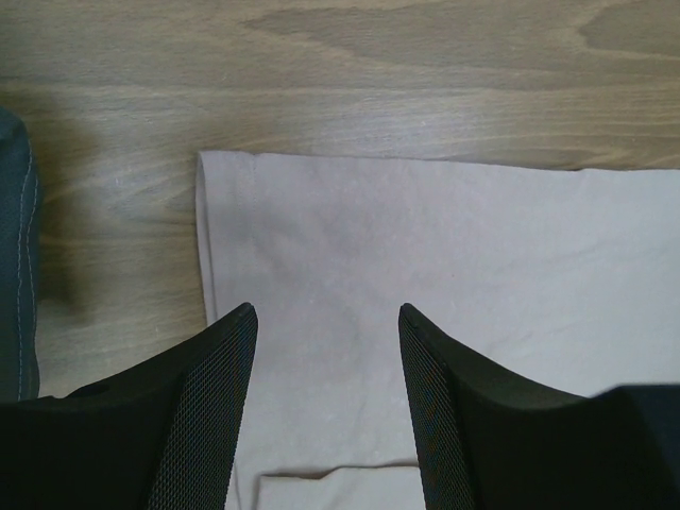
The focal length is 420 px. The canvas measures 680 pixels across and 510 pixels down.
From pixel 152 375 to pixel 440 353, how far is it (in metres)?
0.06

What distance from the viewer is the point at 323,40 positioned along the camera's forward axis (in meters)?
0.20

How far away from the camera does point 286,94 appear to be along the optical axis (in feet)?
0.64

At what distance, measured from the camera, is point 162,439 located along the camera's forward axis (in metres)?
0.07

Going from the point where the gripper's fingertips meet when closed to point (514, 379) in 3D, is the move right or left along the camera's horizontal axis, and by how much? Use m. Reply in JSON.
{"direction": "right", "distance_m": 0.040}

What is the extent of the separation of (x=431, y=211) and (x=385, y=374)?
0.10 meters

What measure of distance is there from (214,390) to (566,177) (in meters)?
0.24

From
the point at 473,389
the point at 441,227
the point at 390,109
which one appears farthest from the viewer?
the point at 441,227

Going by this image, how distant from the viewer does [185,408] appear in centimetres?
8.3

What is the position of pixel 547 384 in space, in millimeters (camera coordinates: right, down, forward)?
(143, 86, 288)

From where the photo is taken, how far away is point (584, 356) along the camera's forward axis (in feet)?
0.96

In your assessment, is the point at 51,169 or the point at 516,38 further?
the point at 516,38

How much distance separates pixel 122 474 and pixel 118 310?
5.94 inches

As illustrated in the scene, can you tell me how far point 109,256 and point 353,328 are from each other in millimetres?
127

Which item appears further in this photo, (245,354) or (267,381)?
(267,381)

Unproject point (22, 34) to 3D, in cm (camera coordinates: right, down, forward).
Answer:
(-12.5, -8.8, 16.2)

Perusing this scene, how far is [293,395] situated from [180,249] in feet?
0.33

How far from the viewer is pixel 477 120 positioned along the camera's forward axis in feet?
0.75

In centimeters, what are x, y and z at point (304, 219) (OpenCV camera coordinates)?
(-1.9, -2.1, 21.1)

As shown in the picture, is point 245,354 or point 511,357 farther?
point 511,357

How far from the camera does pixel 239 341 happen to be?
12.5 centimetres

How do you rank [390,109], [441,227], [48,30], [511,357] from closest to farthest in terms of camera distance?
[48,30] < [390,109] < [441,227] < [511,357]

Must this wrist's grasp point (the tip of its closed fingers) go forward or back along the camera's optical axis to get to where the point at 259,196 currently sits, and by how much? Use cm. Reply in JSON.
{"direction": "forward", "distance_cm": 5.0}

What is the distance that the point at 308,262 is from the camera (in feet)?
0.71

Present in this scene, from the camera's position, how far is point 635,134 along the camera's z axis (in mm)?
266

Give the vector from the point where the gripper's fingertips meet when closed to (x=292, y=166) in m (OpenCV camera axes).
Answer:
(-0.018, -0.064, 0.053)

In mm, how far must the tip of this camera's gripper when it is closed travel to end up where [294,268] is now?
70
